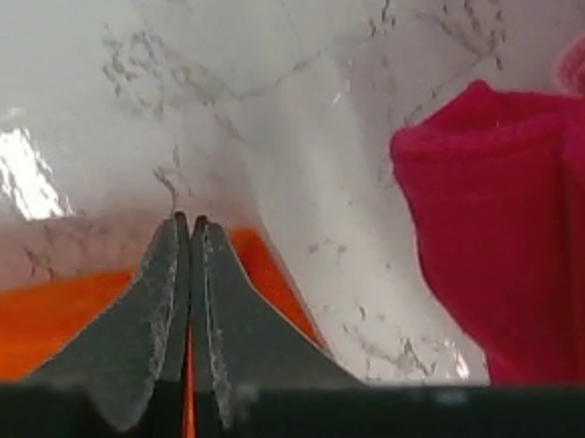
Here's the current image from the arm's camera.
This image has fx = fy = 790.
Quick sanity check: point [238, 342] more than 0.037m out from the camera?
yes
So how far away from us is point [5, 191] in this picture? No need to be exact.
0.17m
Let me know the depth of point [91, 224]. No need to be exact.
0.17m
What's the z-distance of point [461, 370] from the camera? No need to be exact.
0.19m
